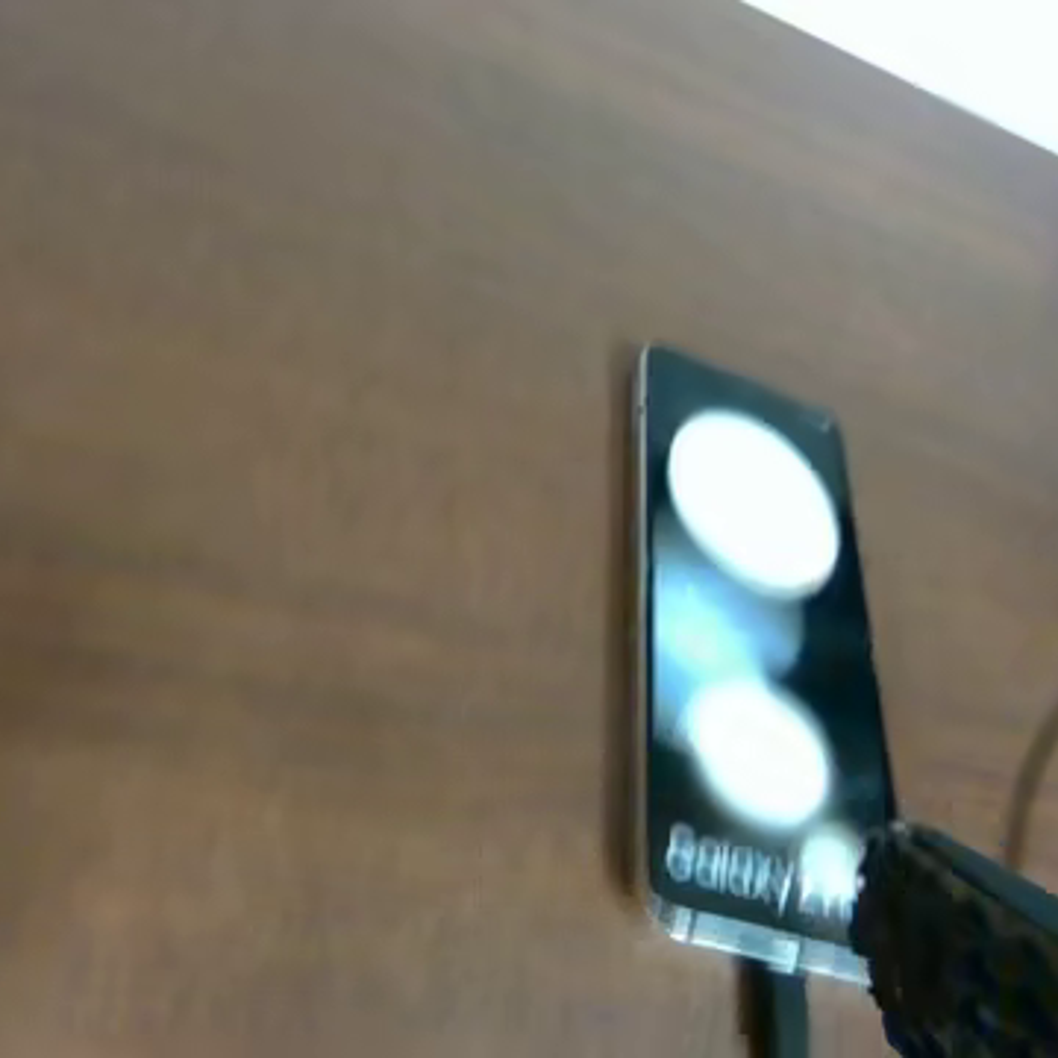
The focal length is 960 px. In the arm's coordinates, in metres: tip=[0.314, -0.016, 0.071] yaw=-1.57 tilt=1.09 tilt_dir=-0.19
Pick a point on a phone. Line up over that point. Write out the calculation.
Phone: pixel (765, 662)
Spot straight below the gripper: (255, 996)
Error right in the picture: about 0.119 m
Error up in the picture: about 0.084 m
Picture right, in the arm's axes = (cos(yaw), sin(yaw)) = (cos(-1.57), sin(-1.57)) = (0.001, -1.000)
Picture up, in the arm's axes = (-sin(yaw), cos(yaw)) = (1.000, 0.001)
Move = error right * picture right + error up * picture up = 0.119 * (0.001, -1.000) + 0.084 * (1.000, 0.001) = (0.084, -0.119) m
Target = tip + move = (0.314, -0.016) + (0.084, -0.119) = (0.398, -0.135) m
Distance to move = sqrt(0.084^2 + (-0.119)^2) = 0.146 m
Lined up to begin with (within 0.02 m)? 0.146 >= 0.02, so no
